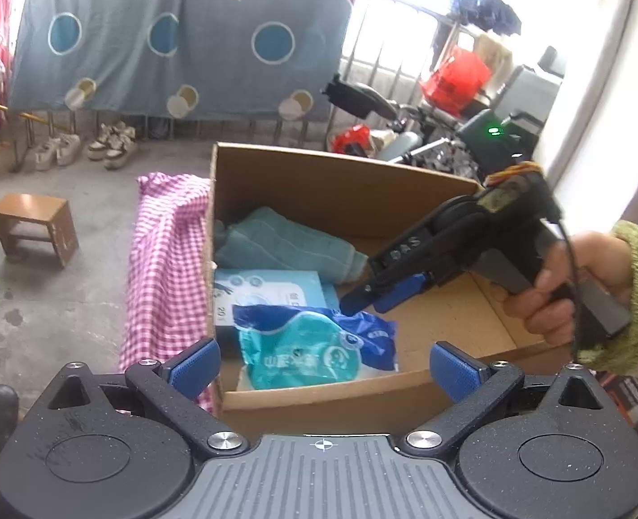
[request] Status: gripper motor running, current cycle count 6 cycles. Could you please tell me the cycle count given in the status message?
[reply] 6 cycles
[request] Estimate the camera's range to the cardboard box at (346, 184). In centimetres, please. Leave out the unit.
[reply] 38.8
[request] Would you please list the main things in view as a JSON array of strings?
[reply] ["cardboard box", "towel", "light blue box", "blue and teal plastic packet", "checked cloth", "small stool", "shoes", "hanging curtain with circles", "hand holding a black device", "gripper jaws"]
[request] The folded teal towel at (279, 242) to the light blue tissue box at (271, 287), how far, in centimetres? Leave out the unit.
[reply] 5.8
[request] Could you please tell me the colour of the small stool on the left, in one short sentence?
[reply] The small stool is brown.
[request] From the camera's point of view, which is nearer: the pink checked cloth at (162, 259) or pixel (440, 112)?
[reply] pink checked cloth at (162, 259)
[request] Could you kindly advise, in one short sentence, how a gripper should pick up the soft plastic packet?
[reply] Grip it gently around the middle so that the packaging isn't squashed or torn.
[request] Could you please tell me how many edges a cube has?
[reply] Twelve edges
